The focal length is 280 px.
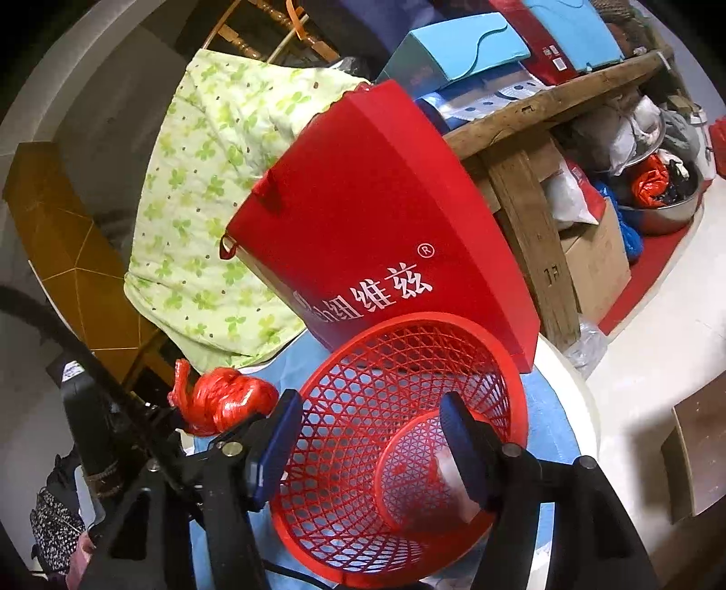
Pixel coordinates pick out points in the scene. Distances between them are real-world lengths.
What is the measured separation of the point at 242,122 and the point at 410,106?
0.798m

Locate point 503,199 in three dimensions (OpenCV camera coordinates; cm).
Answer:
(22.9, -20.2, 39.7)

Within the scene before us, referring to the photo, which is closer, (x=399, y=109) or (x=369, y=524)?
(x=399, y=109)

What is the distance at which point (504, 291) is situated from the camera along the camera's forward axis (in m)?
0.246

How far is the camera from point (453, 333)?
23.9 cm

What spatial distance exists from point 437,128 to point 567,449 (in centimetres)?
47.8

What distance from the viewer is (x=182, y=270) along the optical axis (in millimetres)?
1105

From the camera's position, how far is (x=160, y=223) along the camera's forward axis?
40.12 inches

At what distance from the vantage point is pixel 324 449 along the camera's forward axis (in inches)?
11.50

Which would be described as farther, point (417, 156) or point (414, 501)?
point (414, 501)

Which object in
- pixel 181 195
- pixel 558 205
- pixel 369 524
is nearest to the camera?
pixel 369 524

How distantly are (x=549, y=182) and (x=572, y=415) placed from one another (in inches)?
18.33

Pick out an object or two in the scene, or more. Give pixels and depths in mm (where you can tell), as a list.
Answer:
- cardboard box [594, 263]: 552 mm
- knotted red plastic bag [226, 400]: 209 mm
- metal bowl [659, 213]
- white crumpled wad [446, 480]
- red mesh basket [363, 353]

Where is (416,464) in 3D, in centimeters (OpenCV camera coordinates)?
(5.9, 17.2, 29.9)

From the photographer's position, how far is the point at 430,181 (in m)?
0.187

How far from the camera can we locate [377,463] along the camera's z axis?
328mm

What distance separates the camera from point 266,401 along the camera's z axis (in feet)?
0.734

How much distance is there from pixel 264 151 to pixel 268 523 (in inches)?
34.81
